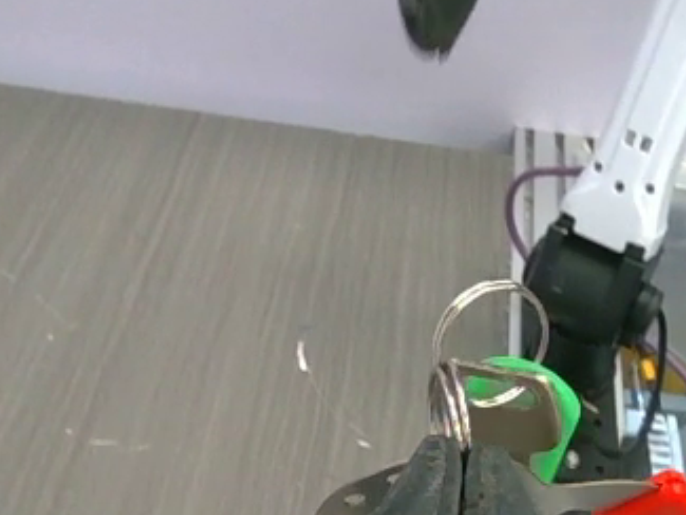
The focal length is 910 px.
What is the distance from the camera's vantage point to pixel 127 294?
0.72 meters

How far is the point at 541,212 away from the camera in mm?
805

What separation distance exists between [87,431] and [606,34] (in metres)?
0.55

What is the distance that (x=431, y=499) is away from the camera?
108 millimetres

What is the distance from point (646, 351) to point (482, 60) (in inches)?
12.74

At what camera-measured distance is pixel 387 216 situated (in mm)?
803

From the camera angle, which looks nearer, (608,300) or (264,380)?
(608,300)

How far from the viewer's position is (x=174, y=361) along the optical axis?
2.209 feet

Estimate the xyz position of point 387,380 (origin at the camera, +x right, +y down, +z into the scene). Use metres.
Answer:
(0.034, 0.090, 0.665)

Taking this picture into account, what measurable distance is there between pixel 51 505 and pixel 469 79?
0.53 m

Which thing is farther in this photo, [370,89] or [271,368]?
[370,89]

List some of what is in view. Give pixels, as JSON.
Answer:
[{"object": "thin silver metal keyring", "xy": [490, 317]}]

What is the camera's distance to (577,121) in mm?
882

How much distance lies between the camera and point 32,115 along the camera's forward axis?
0.89m

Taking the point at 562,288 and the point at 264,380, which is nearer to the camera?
the point at 562,288

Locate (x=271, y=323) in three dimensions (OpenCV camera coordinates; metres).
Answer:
(-0.052, 0.051, 0.704)

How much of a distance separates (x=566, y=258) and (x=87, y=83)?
1.826 ft

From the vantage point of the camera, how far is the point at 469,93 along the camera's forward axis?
2.879 feet
